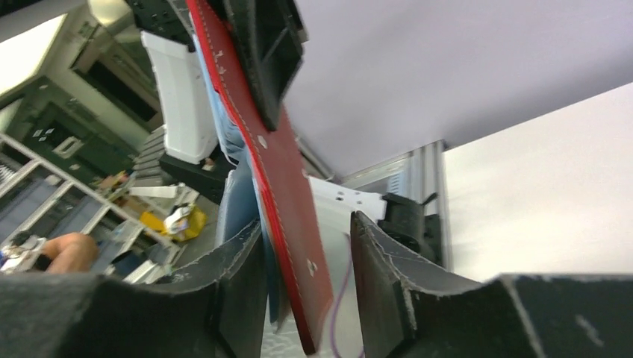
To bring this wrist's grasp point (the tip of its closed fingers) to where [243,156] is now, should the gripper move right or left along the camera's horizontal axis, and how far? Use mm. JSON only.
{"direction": "left", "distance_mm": 26}

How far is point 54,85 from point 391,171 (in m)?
4.75

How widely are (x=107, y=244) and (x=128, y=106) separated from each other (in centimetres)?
202.2

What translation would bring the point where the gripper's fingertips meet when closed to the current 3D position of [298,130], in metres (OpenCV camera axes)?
(-0.040, -0.139, 0.652)

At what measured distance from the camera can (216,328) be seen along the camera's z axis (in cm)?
6.2

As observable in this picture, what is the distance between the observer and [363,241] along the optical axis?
0.347ft

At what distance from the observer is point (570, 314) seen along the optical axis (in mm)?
32

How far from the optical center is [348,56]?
635 millimetres

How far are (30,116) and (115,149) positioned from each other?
3.040 feet

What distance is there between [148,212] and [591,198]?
4287 mm

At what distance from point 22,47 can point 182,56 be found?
468.8cm

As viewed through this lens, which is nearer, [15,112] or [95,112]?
[15,112]

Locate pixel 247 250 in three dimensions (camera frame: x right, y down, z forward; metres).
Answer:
(-0.020, 0.021, 0.096)

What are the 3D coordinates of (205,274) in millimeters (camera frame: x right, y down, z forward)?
(-26, 23, 76)

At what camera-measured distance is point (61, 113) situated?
3.96 m

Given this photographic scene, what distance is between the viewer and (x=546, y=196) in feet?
1.58

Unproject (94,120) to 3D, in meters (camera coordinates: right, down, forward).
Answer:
(-2.873, -0.779, 4.169)

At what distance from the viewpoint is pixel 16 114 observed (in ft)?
12.15

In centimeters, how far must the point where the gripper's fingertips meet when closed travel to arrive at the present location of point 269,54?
10.2

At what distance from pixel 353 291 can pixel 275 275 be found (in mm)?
523

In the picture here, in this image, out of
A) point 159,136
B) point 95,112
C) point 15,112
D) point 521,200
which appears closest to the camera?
point 521,200

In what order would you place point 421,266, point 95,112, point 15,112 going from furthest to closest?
point 95,112 → point 15,112 → point 421,266

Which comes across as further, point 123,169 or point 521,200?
point 123,169

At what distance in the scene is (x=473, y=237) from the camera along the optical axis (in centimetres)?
51.7

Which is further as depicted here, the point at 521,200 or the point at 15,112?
the point at 15,112

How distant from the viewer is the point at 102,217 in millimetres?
3184

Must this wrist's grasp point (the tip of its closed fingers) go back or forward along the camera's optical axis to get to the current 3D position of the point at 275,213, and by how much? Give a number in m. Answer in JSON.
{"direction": "back", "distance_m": 0.037}
